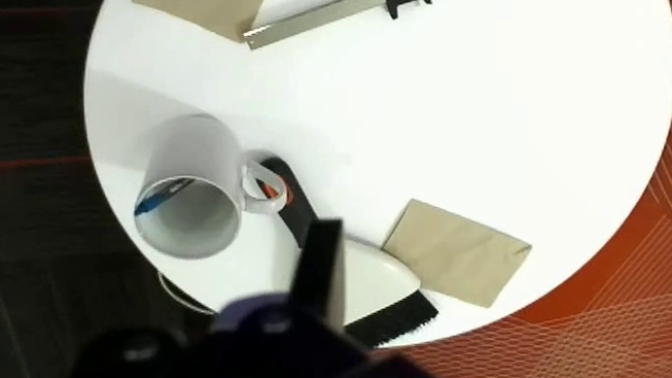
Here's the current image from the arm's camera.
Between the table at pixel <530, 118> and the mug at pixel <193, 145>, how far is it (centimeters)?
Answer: About 34.6 cm
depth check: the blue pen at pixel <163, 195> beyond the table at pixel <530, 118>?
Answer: No
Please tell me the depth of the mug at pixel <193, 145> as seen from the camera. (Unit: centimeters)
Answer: About 69.2 cm
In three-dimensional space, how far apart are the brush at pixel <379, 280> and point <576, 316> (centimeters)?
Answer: About 58.0 cm
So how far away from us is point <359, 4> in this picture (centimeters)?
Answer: About 68.4 cm
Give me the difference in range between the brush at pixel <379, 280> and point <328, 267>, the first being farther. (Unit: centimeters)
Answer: About 70.7 cm
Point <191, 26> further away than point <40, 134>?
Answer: No
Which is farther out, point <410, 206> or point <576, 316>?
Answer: Point <576, 316>
